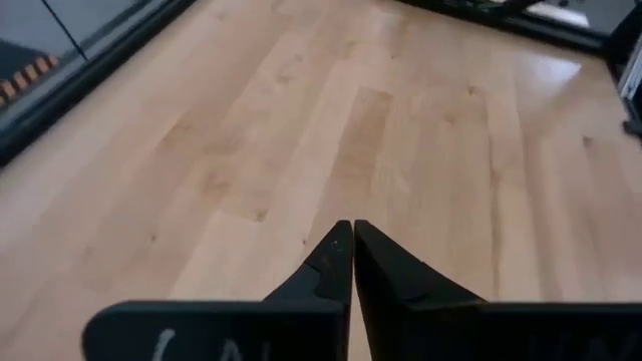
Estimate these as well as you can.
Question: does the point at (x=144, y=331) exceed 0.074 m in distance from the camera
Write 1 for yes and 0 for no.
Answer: 0

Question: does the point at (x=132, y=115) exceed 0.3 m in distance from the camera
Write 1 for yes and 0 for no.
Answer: 1

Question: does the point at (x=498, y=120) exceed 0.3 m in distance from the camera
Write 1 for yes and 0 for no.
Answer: 1

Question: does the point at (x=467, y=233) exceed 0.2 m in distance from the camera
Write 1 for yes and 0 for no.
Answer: 1

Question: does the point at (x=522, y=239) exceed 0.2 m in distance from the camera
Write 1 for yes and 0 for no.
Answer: 1

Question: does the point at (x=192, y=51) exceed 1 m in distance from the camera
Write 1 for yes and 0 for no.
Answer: 0

